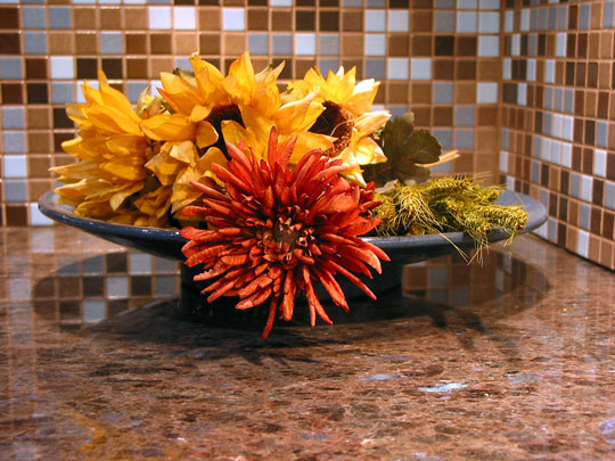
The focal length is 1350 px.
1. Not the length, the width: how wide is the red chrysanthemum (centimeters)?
14.2 cm
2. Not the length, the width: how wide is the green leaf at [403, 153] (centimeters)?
6.0 cm
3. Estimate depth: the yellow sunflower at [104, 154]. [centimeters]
107.1 cm
